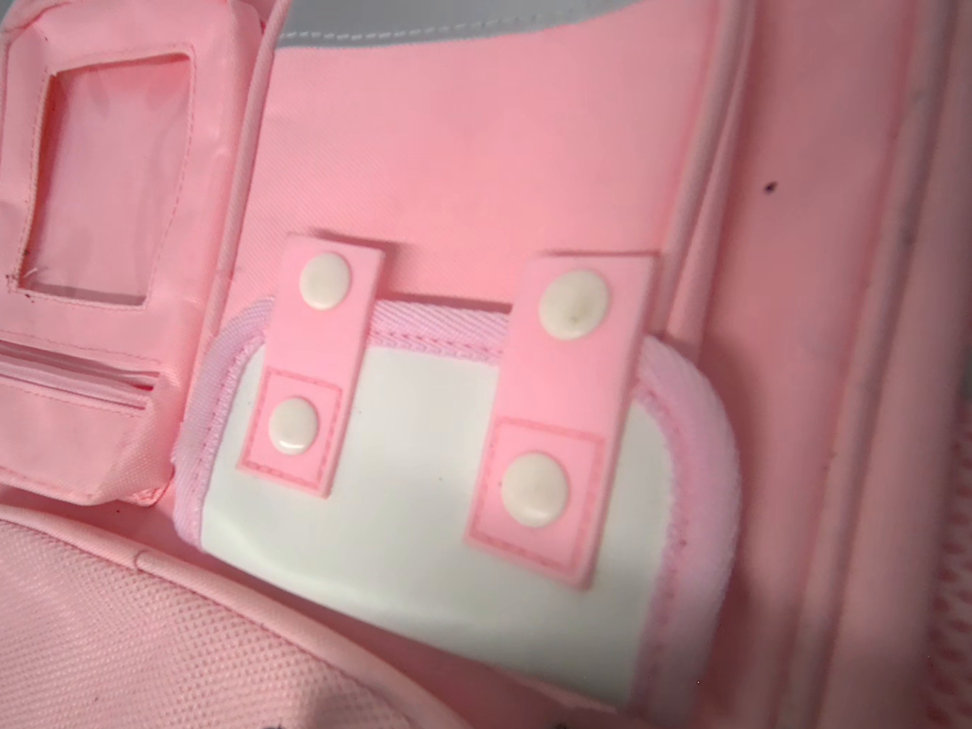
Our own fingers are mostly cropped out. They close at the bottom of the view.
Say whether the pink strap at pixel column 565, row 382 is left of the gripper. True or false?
false
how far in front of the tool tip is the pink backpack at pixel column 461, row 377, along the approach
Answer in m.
0.026 metres or so.
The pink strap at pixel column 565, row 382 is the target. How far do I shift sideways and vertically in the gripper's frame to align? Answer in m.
Move the gripper 0.026 metres to the right and 0.056 metres up.
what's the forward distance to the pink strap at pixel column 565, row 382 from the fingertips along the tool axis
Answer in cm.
Looks like 1.8 centimetres.
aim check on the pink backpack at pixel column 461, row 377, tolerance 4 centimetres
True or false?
false
